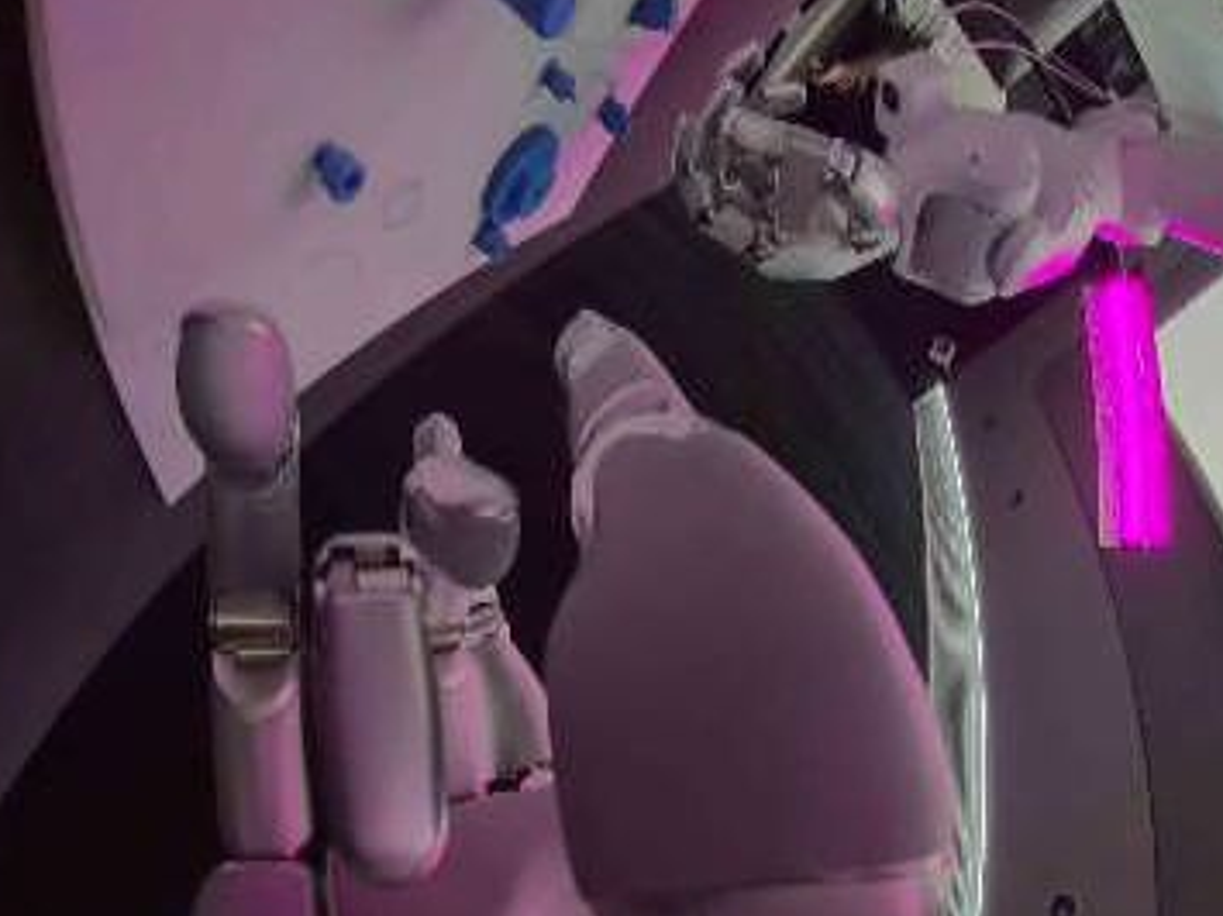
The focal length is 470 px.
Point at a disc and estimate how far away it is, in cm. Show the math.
Location: (525, 184)
Edges: (502, 218), (546, 129)
Apparent size = √((546 − 502)² + (218 − 129)²) = 99 px
Physical size ≈ 5.2 cm
Distance from the camera = focal length × physical size / apparent size = 470 × 5.2 / 99 = 24.7 cm
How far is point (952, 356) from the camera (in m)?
2.279
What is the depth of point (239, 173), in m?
0.097
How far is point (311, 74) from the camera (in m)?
0.094
